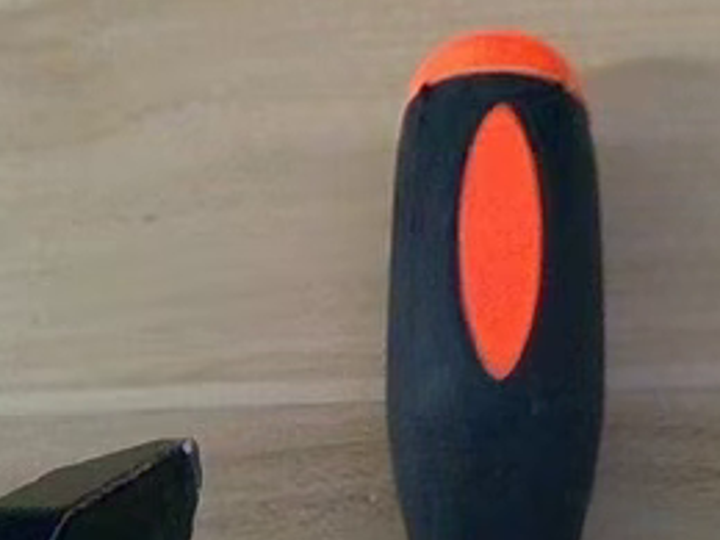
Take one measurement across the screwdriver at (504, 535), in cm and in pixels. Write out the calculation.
Real span ≈ 1.8 cm
Endpoints: (408, 535), (580, 535)
Apparent span = 580 - 408 = 172 px
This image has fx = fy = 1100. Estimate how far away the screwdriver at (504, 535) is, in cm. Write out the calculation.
Depth = focal length · real span / apparent span = 1100 · 1.8 / 172 = 11.5 cm
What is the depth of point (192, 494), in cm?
10.6
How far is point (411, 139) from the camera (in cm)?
13.0
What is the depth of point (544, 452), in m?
0.116
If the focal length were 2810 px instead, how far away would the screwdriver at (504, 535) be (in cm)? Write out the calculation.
Depth = focal length · real span / apparent span = 2810 · 1.8 / 172 = 29.4 cm
